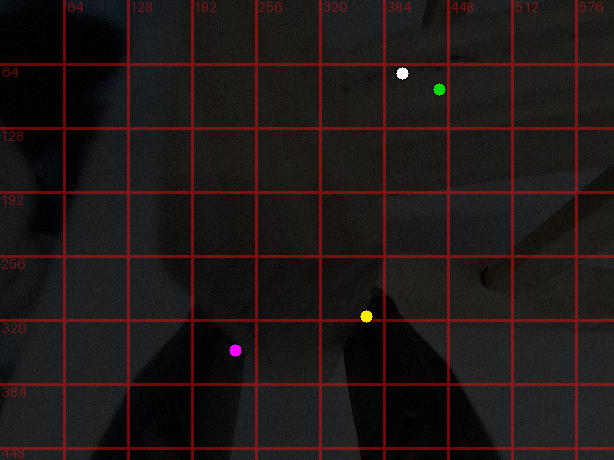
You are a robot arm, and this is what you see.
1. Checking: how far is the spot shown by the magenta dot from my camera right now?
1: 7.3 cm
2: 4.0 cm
1
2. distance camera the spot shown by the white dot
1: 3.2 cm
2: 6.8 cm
2
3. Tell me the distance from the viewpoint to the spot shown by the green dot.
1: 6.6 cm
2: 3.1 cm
1
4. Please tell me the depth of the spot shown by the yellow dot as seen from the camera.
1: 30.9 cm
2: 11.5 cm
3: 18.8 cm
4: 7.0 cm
4
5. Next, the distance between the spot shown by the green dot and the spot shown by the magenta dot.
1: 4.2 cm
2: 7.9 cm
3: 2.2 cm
2
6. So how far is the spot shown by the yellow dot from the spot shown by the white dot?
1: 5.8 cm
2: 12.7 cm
1
